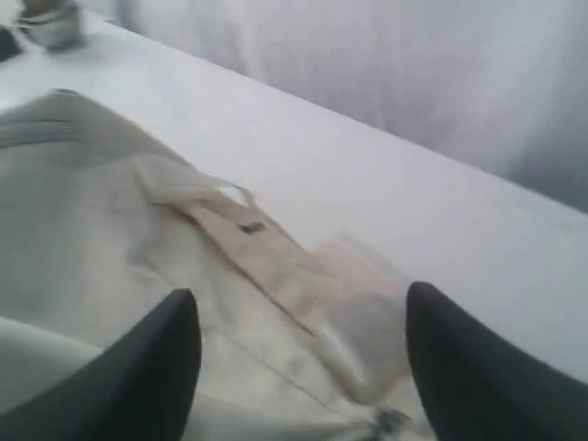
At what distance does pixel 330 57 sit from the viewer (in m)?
0.80

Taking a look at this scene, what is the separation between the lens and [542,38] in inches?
20.55

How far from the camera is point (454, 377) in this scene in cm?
8.9

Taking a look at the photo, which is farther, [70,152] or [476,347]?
[70,152]

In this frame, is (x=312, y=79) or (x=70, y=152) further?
(x=312, y=79)

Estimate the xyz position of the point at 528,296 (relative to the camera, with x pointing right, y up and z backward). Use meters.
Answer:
(0.228, -0.092, -0.441)

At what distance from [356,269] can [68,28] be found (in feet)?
2.80

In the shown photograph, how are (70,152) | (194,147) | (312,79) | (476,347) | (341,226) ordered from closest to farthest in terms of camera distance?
(476,347) → (70,152) → (341,226) → (194,147) → (312,79)

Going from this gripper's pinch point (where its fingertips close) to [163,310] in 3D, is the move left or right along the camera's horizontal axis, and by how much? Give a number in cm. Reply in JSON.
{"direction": "left", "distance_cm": 3.1}

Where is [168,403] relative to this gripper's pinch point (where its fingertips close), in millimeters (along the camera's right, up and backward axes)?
(-28, -9, 23)

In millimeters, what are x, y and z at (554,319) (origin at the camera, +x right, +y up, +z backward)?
(241, -109, -422)

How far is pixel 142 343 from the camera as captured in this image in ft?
0.29

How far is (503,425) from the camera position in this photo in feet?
0.22

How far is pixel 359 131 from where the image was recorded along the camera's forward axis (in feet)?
2.16

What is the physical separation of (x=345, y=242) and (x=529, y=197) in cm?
22.5

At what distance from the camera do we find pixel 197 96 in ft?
2.52

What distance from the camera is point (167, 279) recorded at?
1.262 ft

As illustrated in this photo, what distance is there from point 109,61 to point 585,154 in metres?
0.82

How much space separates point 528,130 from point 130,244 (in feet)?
1.65

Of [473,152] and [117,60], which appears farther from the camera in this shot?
[117,60]

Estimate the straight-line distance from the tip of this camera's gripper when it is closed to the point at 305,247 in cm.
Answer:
38.8

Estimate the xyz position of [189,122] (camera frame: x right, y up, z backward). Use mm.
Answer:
(-162, 124, -714)

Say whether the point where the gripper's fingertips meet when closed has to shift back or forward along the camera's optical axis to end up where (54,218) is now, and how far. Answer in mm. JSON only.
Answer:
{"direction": "forward", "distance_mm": 250}

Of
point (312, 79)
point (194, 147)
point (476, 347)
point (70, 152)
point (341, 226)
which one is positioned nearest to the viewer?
point (476, 347)

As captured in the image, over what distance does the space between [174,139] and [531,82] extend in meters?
0.49

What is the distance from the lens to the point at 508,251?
0.48 m

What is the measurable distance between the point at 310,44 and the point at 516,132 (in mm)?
388
